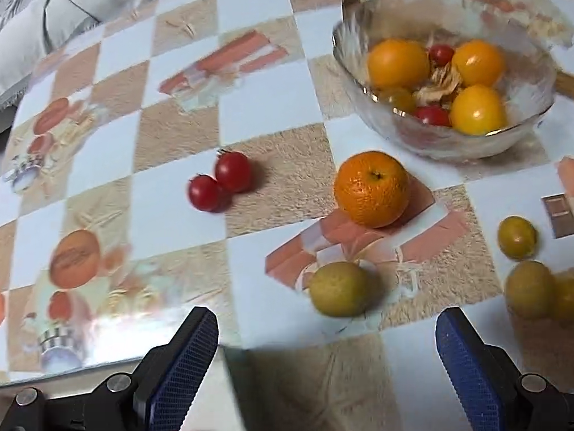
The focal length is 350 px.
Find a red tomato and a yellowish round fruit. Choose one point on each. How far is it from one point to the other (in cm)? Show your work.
Red tomato: at (204, 193), depth ~ 17.9 cm
Yellowish round fruit: at (479, 111), depth ~ 16.1 cm
Offset across the image ~ 14.9 cm
Depth offset = 17.9 - 16.1 = 1.8 cm
Total distance = sqrt(offset across the image**2 + depth offset**2) = sqrt(14.9**2 + 1.8**2) = 15.0 cm
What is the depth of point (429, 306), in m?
0.16
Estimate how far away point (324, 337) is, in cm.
15.8
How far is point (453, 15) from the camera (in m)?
0.20
